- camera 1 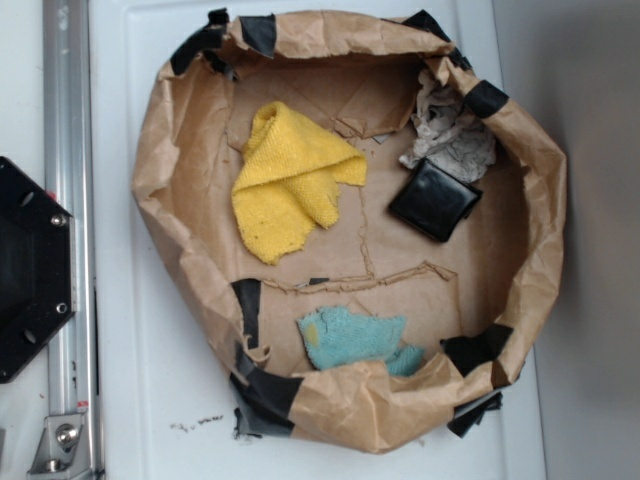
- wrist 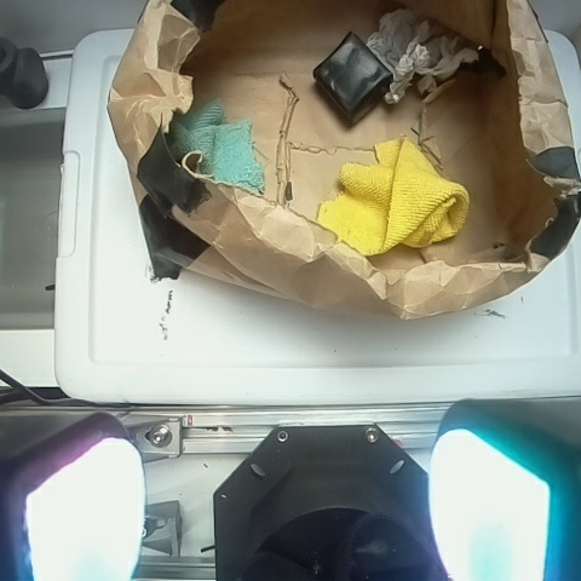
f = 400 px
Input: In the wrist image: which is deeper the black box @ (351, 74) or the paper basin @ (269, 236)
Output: I'd go with the black box.
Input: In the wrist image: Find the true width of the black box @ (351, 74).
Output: Looks like 4.6 cm.
